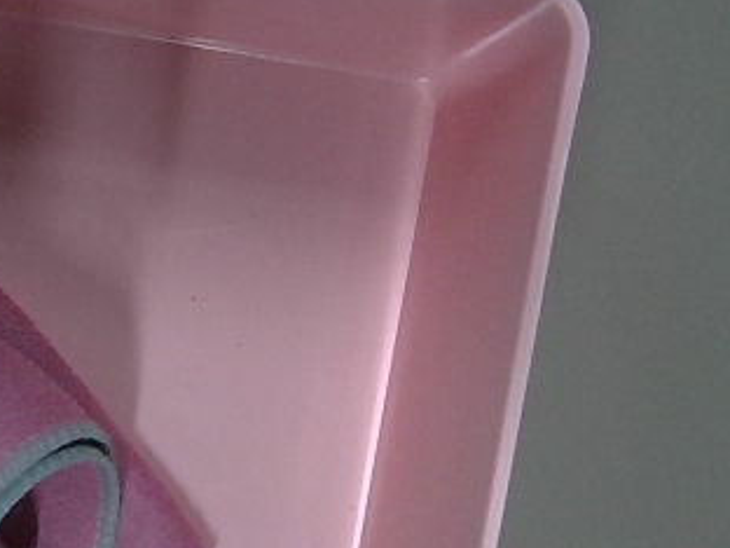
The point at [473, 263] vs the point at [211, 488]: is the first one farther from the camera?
no
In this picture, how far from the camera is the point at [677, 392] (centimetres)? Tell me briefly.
Maybe 37.6 centimeters.
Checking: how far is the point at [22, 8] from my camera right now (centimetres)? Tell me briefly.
Looks like 32.7 centimeters.
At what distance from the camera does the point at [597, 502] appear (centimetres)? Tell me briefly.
Depth: 37.3 centimeters.
